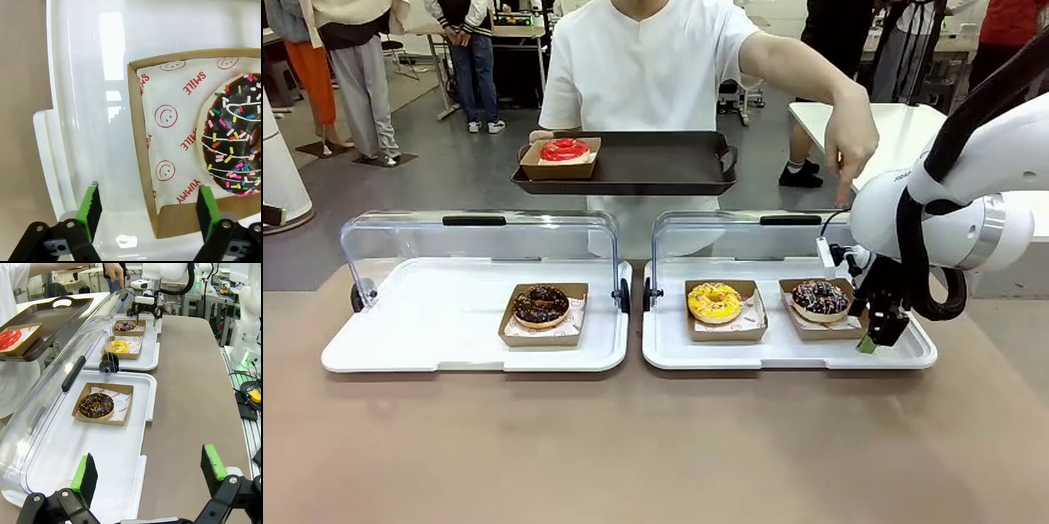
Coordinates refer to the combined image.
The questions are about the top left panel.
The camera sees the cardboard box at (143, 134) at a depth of 6 in.
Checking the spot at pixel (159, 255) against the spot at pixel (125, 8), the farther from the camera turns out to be the spot at pixel (159, 255).
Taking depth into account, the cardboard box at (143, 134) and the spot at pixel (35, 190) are 5 in apart.
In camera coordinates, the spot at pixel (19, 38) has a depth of 6 in.
